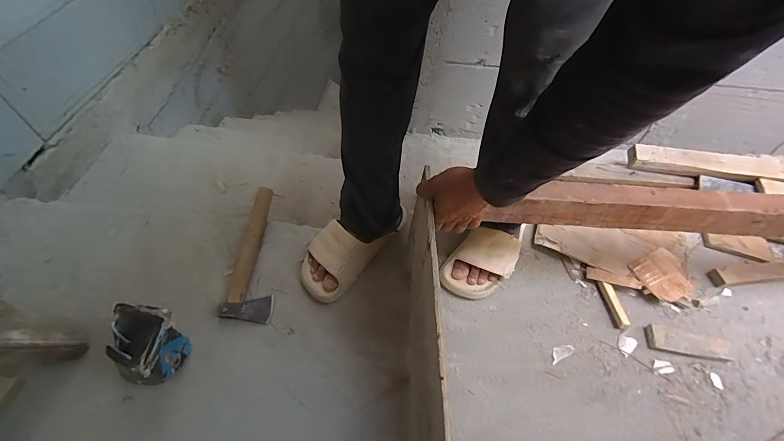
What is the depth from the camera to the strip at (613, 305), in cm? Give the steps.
Edges: (603, 282), (624, 329)
True size across the line of sight ≈ 10.9 cm
Size in pixels = √((624 - 603)² + (329 - 282)²) = 51 px
Focal length ≈ 340 px
Distance from the camera = focal length × true size / size in pixels = 340 × 10.9 / 51 = 72.7 cm
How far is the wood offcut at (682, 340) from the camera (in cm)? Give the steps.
Edges: (645, 335), (730, 352)
True size across the line of sight ≈ 17.4 cm
Size in pixels = √((730 - 645)² + (352 - 335)²) = 87 px
Distance from the camera = focal length × true size / size in pixels = 340 × 17.4 / 87 = 68.0 cm
